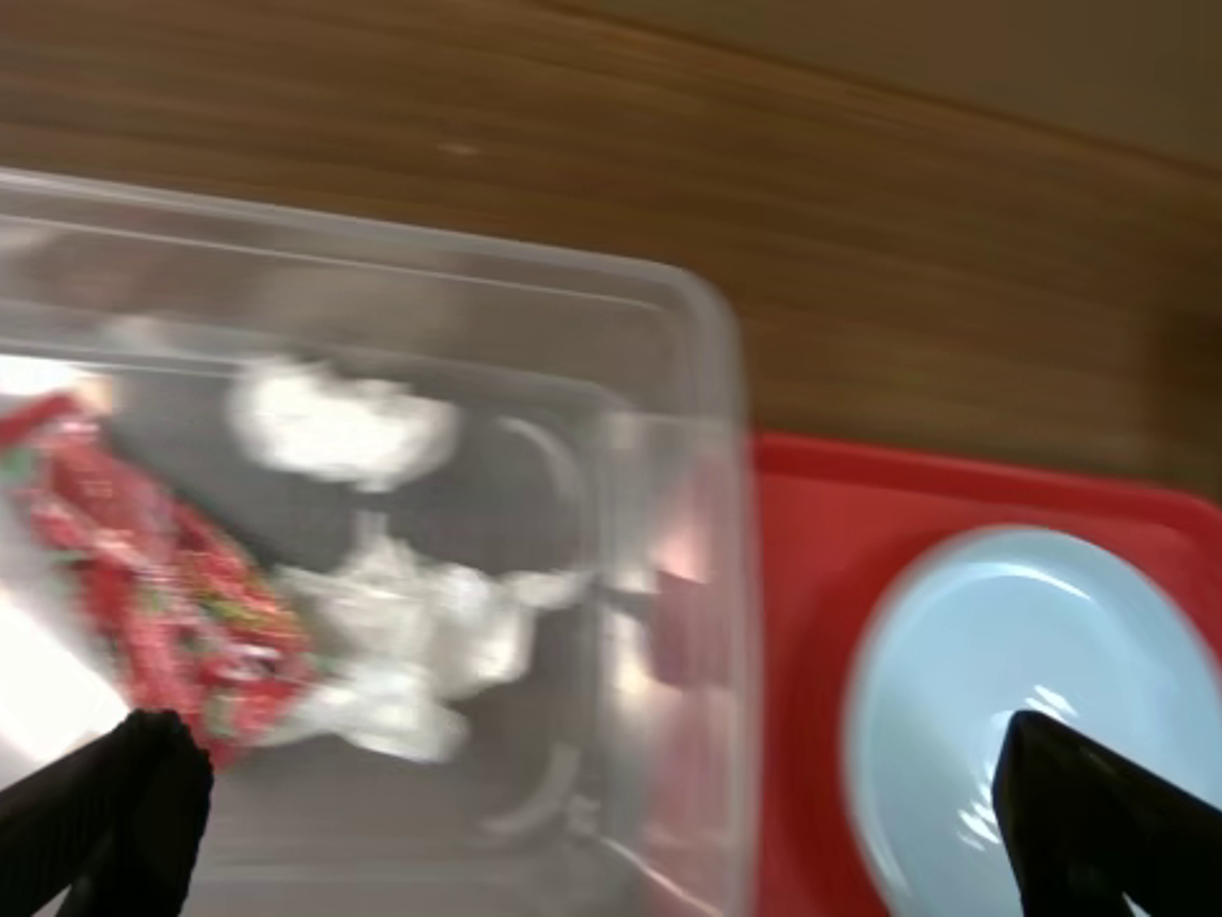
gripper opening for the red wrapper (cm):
5
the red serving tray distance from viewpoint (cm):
35
